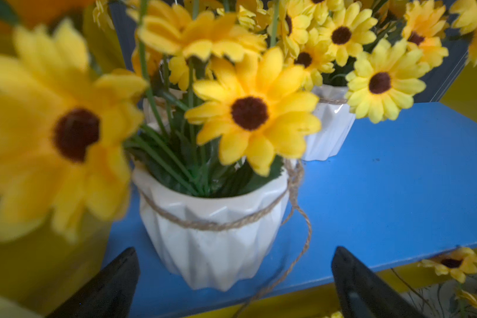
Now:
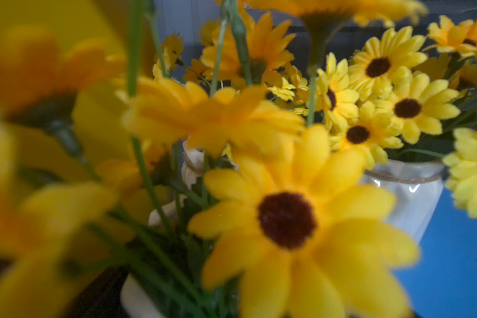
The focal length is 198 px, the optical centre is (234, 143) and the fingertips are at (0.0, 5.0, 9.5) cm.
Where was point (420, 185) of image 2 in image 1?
[343, 105]
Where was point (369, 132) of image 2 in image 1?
[311, 58]
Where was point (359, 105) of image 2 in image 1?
[308, 32]
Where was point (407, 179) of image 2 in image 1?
[334, 100]
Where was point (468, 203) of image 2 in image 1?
[356, 108]
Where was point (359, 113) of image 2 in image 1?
[307, 40]
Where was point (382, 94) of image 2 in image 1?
[320, 20]
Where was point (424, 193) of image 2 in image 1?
[344, 112]
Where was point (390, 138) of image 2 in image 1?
[326, 64]
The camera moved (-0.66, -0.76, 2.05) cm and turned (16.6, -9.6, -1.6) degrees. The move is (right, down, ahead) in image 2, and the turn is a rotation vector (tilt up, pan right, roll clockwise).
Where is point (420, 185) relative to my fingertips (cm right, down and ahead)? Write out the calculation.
Match in image 1: (343, 105)
Lens distortion: small
Without the rotation = (343, 105) rotated by (-16.6, 9.6, 1.6) degrees = (390, 166)
Shift in x = 390 − 420 = -30 px
Pixels from centre = 390 − 234 = 156 px
Depth = (focal length × move right − pixels from centre × move ahead) / shift = (198 × (-0.66) − 156 × 2.05) / (-30) = (-130.68 − 319.8) / (-30) = -450.48 / (-30) = 15.0 cm
Right of the camera ≈ 14.2 cm
Down from the camera ≈ 3.0 cm
From the fingertips = (right, down, depth) − fingertips = (14.2, 3.0, 15.0) − (0.0, 5.0, 9.5) = (14.2, -2.0, 5.5) cm
Is that point where the fingertips would close? no
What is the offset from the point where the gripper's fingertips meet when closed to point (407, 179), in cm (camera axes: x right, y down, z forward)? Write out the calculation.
Match in image 1: (334, 100)
Lens distortion: small
Without the rotation = (334, 100) rotated by (-16.6, 9.6, 1.6) degrees = (378, 160)
Shift in x = 378 − 407 = -29 px
Pixels from centre = 378 − 234 = 144 px
Depth = (focal length × move right − pixels from centre × move ahead) / shift = (198 × (-0.66) − 144 × 2.05) / (-29) = (-130.68 − 295.2) / (-29) = -425.88 / (-29) = 14.7 cm
Right of the camera ≈ 12.9 cm
Down from the camera ≈ 2.5 cm
From the fingertips = (right, down, depth) − fingertips = (12.9, 2.5, 14.7) − (0.0, 5.0, 9.5) = (12.9, -2.5, 5.2) cm
Is that point where the fingertips would close? no
